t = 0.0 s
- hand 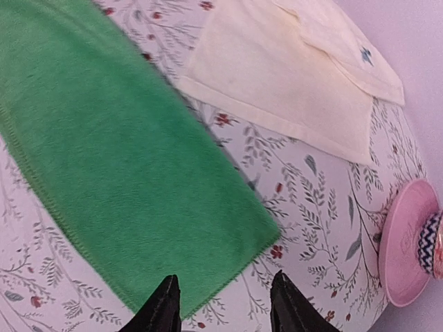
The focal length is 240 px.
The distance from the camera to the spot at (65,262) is one hundred sixty millimetres.
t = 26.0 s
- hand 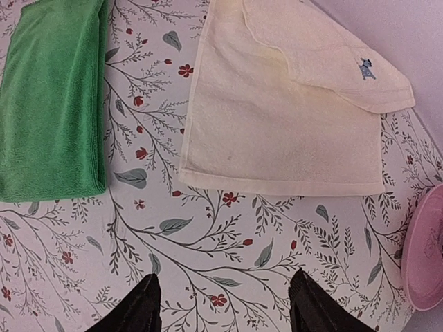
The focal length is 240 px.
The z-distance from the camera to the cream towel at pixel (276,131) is two hundred forty-two millimetres.
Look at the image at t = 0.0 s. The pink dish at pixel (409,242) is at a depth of two hundred seventy-nine millimetres.
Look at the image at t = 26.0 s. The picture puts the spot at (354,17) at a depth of two hundred seventy-four millimetres.
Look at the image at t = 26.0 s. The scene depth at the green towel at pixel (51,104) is one hundred ninety-eight millimetres.
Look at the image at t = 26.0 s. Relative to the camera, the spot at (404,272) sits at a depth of two hundred twenty-one millimetres.
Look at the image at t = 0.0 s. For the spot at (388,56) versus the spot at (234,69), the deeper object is the spot at (388,56).
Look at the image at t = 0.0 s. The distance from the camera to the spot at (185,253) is one hundred eighty-nine millimetres.
